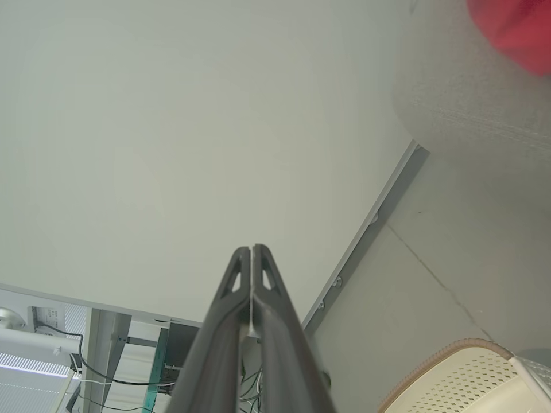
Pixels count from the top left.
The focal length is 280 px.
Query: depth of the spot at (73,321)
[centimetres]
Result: Around 107.0 centimetres
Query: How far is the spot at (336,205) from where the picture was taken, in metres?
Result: Around 0.770 metres
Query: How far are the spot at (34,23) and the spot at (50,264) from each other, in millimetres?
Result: Around 561 millimetres
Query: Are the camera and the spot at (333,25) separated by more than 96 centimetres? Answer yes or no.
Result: No
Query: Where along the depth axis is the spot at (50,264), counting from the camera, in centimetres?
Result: Around 69.2 centimetres
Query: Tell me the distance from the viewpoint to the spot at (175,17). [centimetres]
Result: Around 53.9 centimetres
